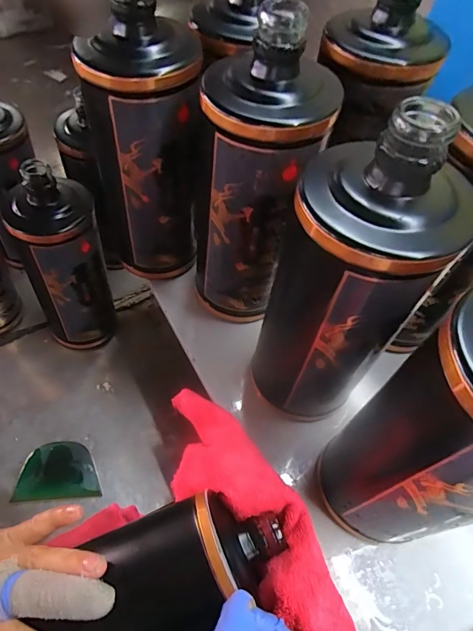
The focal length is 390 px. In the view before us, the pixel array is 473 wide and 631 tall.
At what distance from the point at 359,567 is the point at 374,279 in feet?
0.62

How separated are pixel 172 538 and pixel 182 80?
0.907 ft

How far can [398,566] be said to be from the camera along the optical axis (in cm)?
24.0

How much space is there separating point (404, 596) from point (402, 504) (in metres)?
0.10

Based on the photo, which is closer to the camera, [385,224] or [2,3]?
[385,224]

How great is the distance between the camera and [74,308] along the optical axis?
0.39m

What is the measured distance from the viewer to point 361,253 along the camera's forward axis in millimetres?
174

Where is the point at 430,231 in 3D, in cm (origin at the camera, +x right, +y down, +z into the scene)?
(7.9, -3.2, 17.7)

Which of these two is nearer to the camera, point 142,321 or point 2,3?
point 142,321

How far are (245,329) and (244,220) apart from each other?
0.11m

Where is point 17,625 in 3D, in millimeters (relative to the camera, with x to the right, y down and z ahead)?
(-117, 166, 171)

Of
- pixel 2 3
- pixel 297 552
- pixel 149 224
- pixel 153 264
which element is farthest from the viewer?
pixel 2 3

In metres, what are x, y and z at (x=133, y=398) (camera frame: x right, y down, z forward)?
(-0.119, 0.097, 0.420)

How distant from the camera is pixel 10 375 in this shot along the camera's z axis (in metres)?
0.41

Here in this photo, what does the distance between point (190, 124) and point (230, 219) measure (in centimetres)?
6.8

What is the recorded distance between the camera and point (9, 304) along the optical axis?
0.43m

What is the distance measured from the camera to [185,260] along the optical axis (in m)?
0.37

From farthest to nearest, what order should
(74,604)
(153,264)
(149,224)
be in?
(153,264) > (149,224) > (74,604)

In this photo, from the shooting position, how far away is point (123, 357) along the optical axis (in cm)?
45.5

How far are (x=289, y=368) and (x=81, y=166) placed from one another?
31.1 cm

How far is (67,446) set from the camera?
359 mm

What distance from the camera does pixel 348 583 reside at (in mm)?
229
